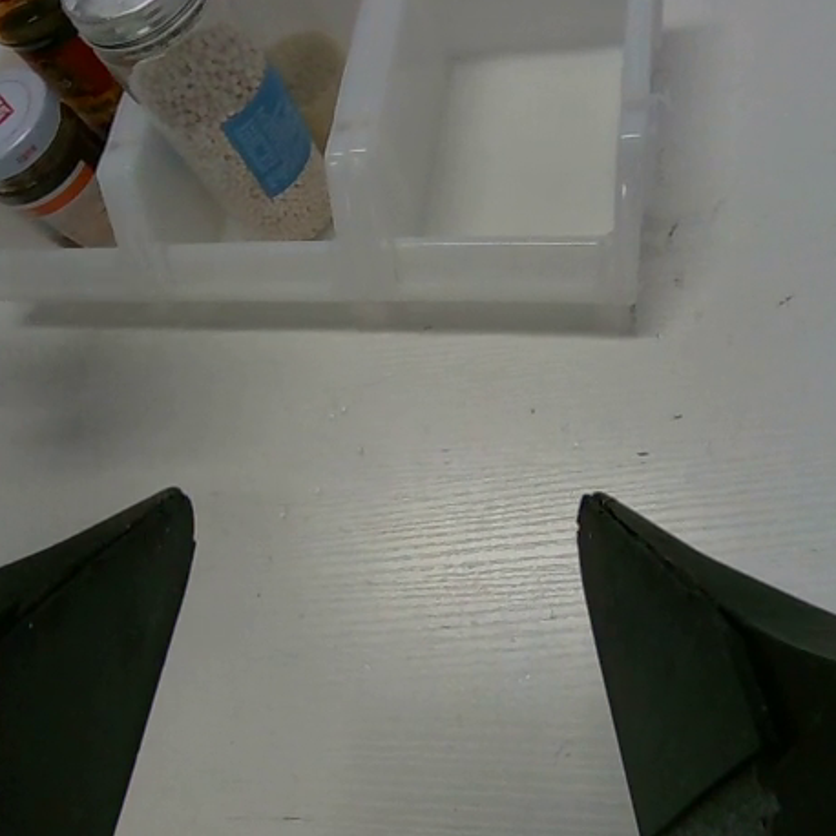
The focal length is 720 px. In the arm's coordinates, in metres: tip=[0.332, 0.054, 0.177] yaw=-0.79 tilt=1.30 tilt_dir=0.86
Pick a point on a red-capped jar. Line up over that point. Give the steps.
Red-capped jar: pixel (19, 11)
Going straight down, the gripper lands at: (512, 618)
Offset right in the image ≈ -0.196 m
Offset up in the image ≈ 0.264 m
Image right, in the arm's axes = (cos(yaw), sin(yaw)) = (cos(-0.79), sin(-0.79)) = (0.704, -0.710)
Image up, in the arm's axes = (-sin(yaw), cos(yaw)) = (0.710, 0.704)
Move = offset right · image right + offset up · image up = -0.196 · (0.704, -0.710) + 0.264 · (0.710, 0.704) = (0.049, 0.325) m
Goal = tip + move = (0.332, 0.054) + (0.049, 0.325) = (0.381, 0.379) m
Distance to move = √(0.049² + 0.325²) = 0.329 m
Lined up before the move (within 0.02 m)? 0.329 ≥ 0.02, so no
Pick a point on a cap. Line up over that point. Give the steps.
Cap: pixel (2, 125)
Going straight down, the gripper lands at: (512, 618)
Offset right in the image ≈ -0.218 m
Offset up in the image ≈ 0.225 m
Image right, in the arm's axes = (cos(yaw), sin(yaw)) = (cos(-0.79), sin(-0.79)) = (0.704, -0.710)
Image up, in the arm's axes = (-sin(yaw), cos(yaw)) = (0.710, 0.704)
Move = offset right · image right + offset up · image up = -0.218 · (0.704, -0.710) + 0.225 · (0.710, 0.704) = (0.006, 0.313) m
Goal = tip + move = (0.332, 0.054) + (0.006, 0.313) = (0.338, 0.367) m
Distance to move = √(0.006² + 0.313²) = 0.313 m
Lined up before the move (within 0.02 m)? 0.313 ≥ 0.02, so no
